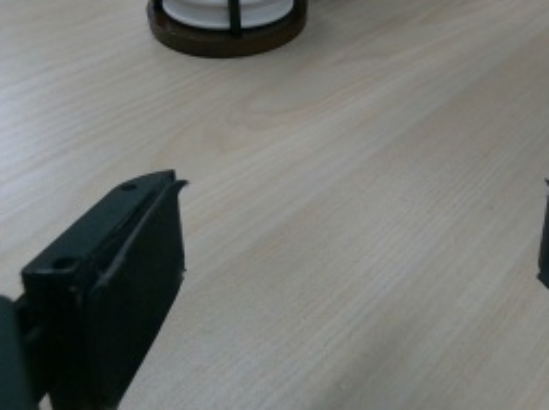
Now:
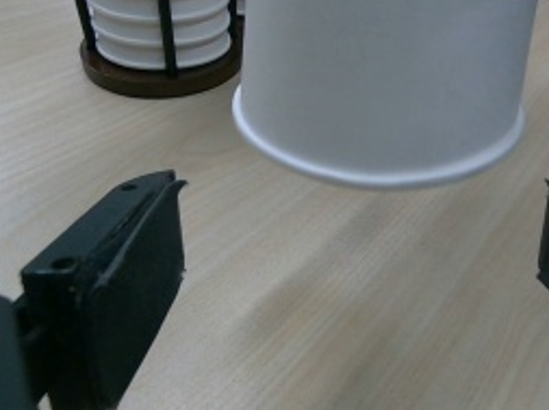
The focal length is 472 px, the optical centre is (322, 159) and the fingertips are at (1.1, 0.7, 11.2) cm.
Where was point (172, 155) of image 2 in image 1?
[236, 113]
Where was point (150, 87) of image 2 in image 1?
[216, 47]
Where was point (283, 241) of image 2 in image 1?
[342, 205]
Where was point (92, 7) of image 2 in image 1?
out of view
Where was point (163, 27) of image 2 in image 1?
out of view
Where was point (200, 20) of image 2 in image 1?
out of view
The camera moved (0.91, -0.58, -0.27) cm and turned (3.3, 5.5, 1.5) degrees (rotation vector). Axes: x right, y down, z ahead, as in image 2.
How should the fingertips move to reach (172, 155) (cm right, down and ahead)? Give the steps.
Match in image 1: (236, 113)
Lens distortion: small
Without the rotation = (236, 113) rotated by (-3.3, -5.5, -1.5) degrees = (188, 143)
Shift in x = 188 − 172 = 16 px
Pixels from centre = 188 − 322 = -134 px
Depth = (focal length × move right − pixels from centre × move ahead) / shift = (472 × 0.91 − (-134) × (-0.27)) / 16 = (429.52 − 36.18) / 16 = 393.34 / 16 = 24.6 cm
Right of the camera = (x − centre x) × depth / focal length = (172 − 322) × 24.6 / 472 = -7.8 cm
Down from the camera = (y − centre y) × depth / focal length = (155 − 159) × 24.6 / 472 = -0.2 cm
From the fingertips = (right, down, depth) − fingertips = (-7.8, -0.2, 24.6) − (1.1, 0.7, 11.2) = (-8.9, -0.9, 13.4) cm
Between the fingers? no
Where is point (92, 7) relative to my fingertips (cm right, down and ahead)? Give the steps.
Match in image 1: out of view, so can't triangulate
Depth ≈ 25.6 cm
Right of the camera = (x − centre x) × depth / focal length = (92 − 322) × 25.6 / 472 = -12.5 cm
Down from the camera = (y − centre y) × depth / focal length = (7 − 159) × 25.6 / 472 = -8.2 cm
From the fingertips = (right, down, depth) − fingertips = (-12.5, -8.2, 25.6) − (1.1, 0.7, 11.2) = (-13.6, -8.9, 14.4) cm
Between the fingers? no
